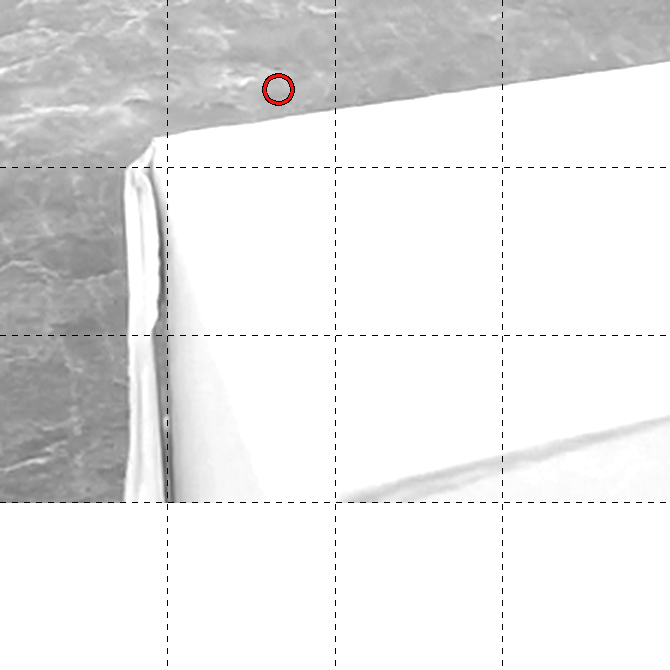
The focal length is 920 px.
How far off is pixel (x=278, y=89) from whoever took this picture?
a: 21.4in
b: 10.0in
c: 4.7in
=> b
